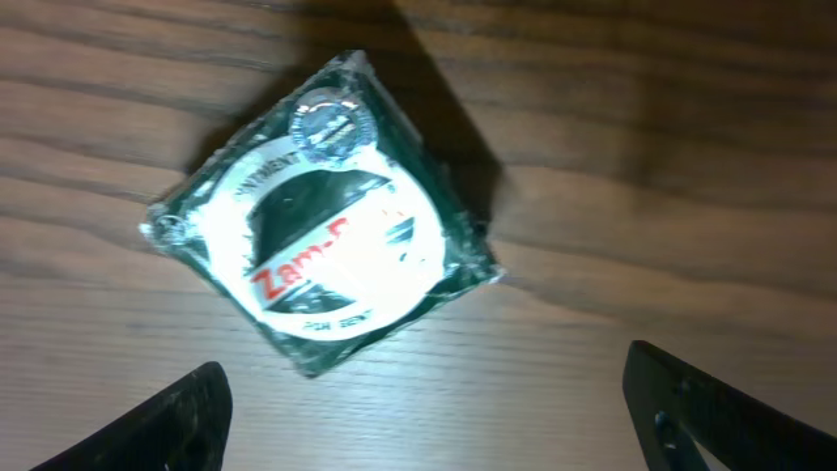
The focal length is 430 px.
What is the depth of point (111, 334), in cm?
14.4
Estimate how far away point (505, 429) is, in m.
0.168
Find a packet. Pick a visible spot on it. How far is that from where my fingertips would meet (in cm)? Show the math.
Where the fingertips would meet: pixel (413, 389), depth ≈ 9.5 cm
Packet: pixel (318, 221), depth ≈ 9.7 cm
Forward = object depth − fingertip depth = 9.7 − 9.5 = 0.2 cm
Right of the fingertips ≈ -2.2 cm
Down from the fingertips ≈ -3.7 cm
Total distance = √(forward² + right² + down²) = √(0.2² + (-2.2)² + (-3.7)²) = 4.3 cm
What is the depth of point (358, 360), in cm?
15.0
